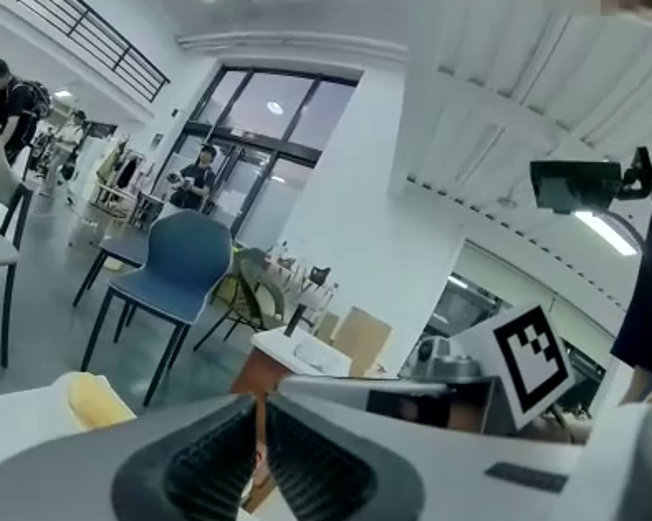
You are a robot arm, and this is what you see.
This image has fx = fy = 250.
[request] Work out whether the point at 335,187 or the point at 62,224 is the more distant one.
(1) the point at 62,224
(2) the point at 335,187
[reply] (2) the point at 335,187
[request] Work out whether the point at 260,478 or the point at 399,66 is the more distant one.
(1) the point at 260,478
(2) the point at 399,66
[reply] (2) the point at 399,66
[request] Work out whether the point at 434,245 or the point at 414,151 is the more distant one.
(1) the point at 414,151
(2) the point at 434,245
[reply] (2) the point at 434,245
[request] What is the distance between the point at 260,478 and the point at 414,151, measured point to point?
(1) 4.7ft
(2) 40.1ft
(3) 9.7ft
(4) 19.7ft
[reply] (3) 9.7ft
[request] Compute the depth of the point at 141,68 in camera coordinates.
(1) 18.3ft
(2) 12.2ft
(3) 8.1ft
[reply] (2) 12.2ft
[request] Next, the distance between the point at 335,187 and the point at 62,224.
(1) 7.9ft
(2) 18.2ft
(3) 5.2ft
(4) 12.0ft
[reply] (4) 12.0ft
